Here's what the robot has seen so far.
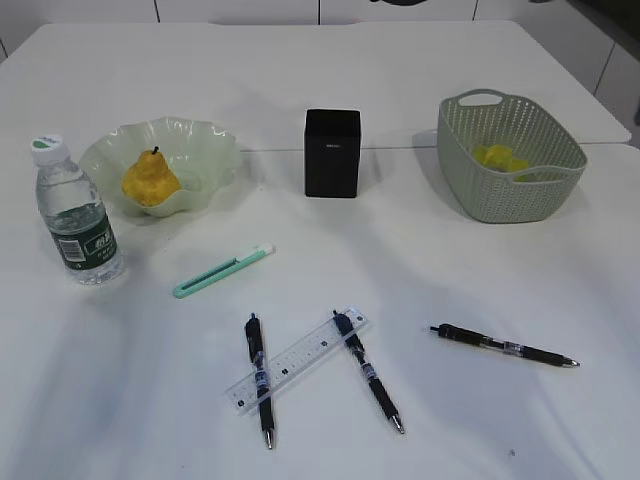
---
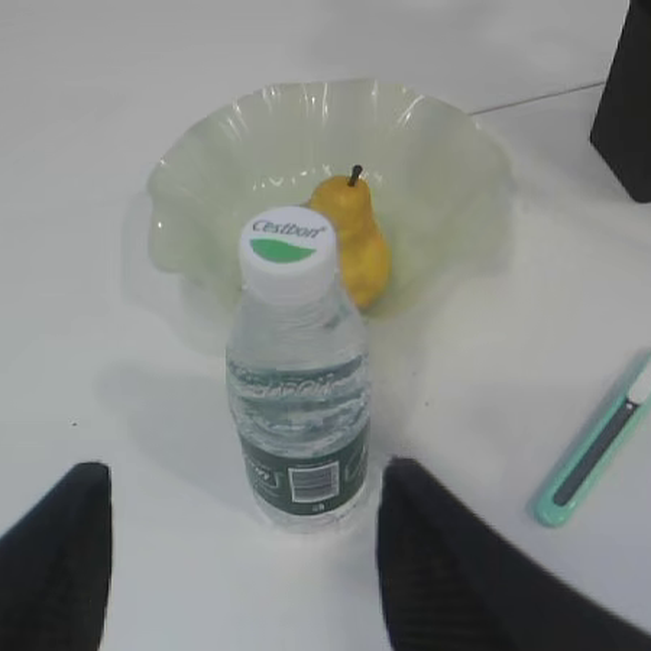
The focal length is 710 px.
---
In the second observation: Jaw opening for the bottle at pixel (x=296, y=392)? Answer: 5.4 centimeters
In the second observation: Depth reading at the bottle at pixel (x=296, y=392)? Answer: 26.0 centimeters
